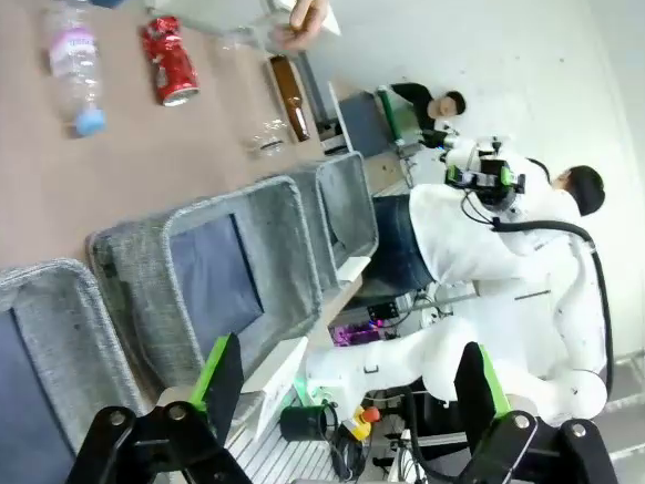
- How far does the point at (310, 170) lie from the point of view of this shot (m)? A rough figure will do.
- 0.6m.
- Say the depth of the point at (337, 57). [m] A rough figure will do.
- 3.1m.
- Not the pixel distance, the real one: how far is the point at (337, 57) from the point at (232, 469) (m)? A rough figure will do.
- 3.4m.
